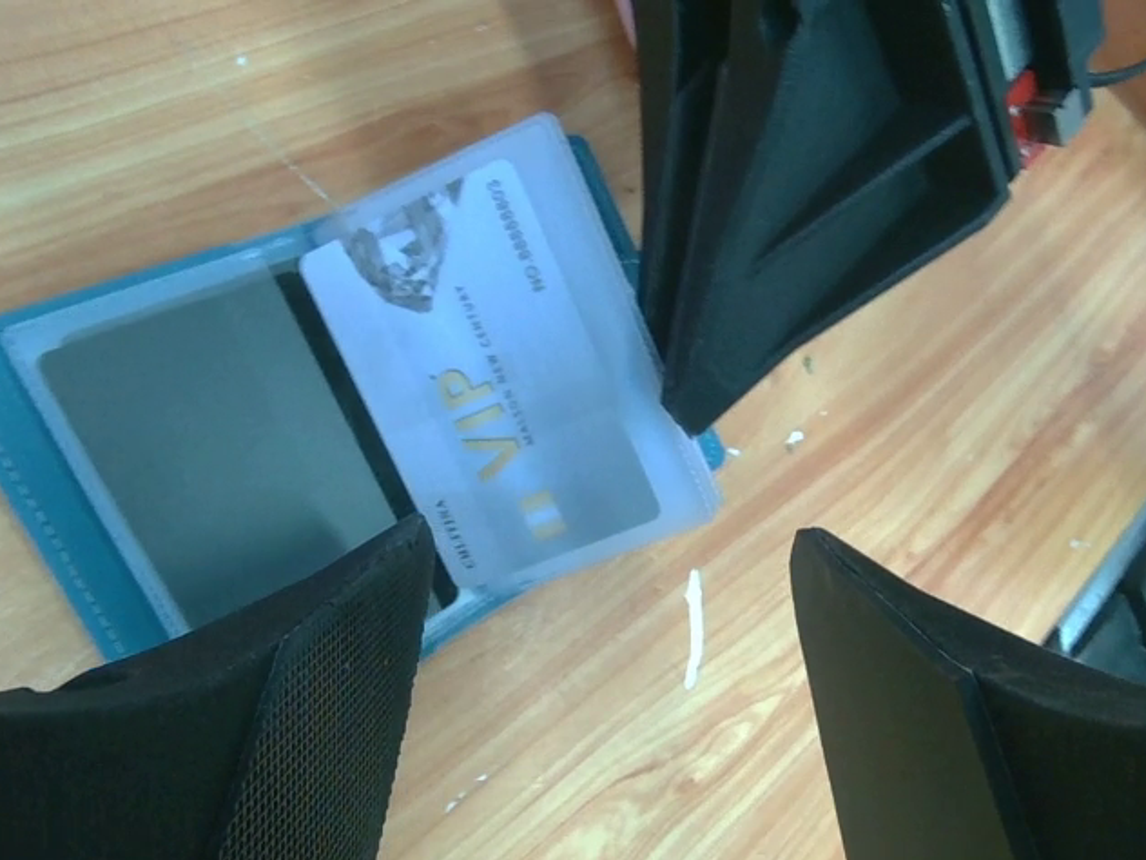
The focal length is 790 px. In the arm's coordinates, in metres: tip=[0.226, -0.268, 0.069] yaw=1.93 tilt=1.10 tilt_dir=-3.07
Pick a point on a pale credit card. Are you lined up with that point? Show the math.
Pale credit card: pixel (466, 282)
Spot straight below the gripper: (535, 543)
Error right in the image ≈ -0.023 m
Error up in the image ≈ 0.055 m
Image right, in the arm's axes = (cos(yaw), sin(yaw)) = (cos(1.93), sin(1.93)) = (-0.352, 0.936)
Image up, in the arm's axes = (-sin(yaw), cos(yaw)) = (-0.936, -0.352)
Move = error right * image right + error up * image up = -0.023 * (-0.352, 0.936) + 0.055 * (-0.936, -0.352) = (-0.043, -0.041) m
Goal = tip + move = (0.226, -0.268) + (-0.043, -0.041) = (0.183, -0.309) m
Length of the move = sqrt((-0.043)^2 + (-0.041)^2) = 0.059 m
Lined up (within 0.02 m)? 0.059 >= 0.02, so no
